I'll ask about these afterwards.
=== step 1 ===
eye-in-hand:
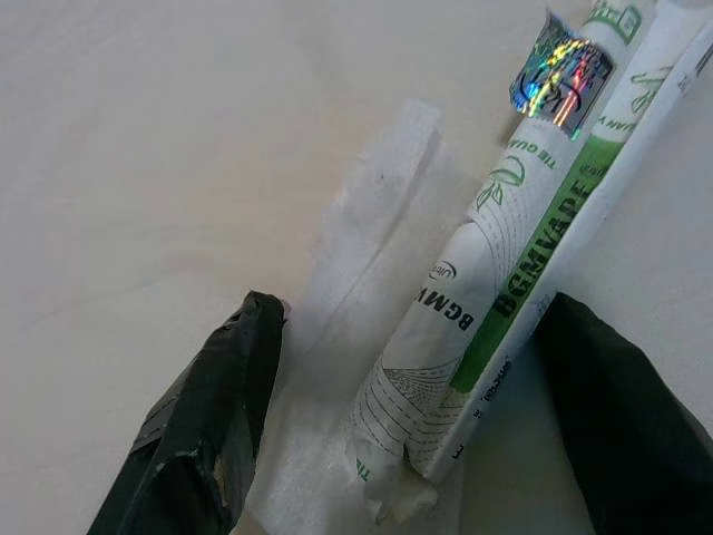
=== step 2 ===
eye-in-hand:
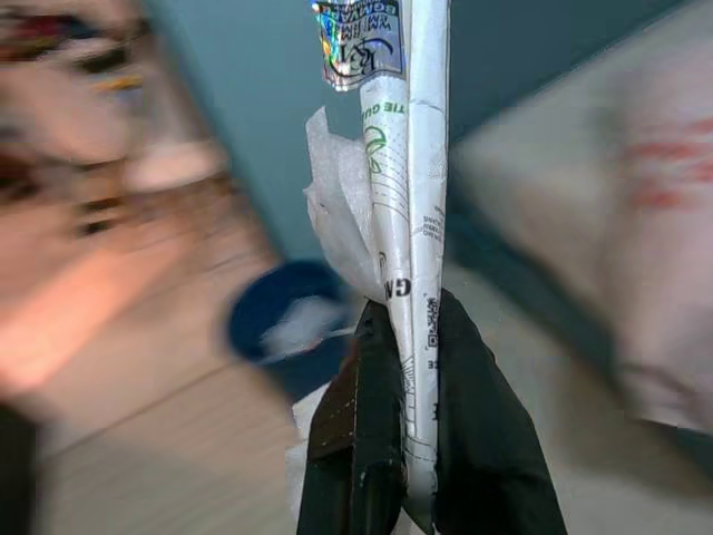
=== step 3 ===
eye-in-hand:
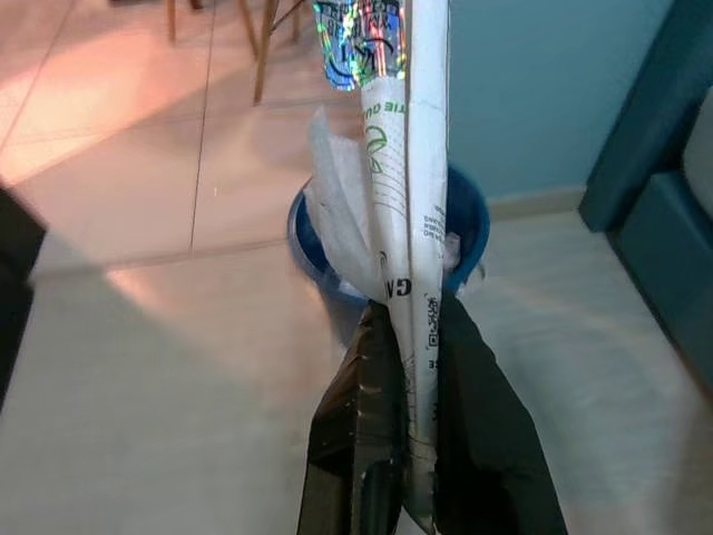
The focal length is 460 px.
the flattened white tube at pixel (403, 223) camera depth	3.2in.
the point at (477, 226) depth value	26.4in.
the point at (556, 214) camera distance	39.9in.
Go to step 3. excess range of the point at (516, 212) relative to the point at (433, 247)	36.1in.
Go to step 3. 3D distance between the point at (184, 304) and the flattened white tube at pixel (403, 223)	35.8in.
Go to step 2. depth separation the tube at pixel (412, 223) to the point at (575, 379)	33.0in.
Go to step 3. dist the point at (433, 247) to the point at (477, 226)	24.2in.
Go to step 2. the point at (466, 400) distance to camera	2.6in.
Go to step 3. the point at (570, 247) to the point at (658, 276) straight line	6.8in.
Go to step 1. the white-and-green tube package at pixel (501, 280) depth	3.2in.
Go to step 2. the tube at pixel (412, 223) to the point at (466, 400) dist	1.4in.
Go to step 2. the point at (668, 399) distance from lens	17.6in.
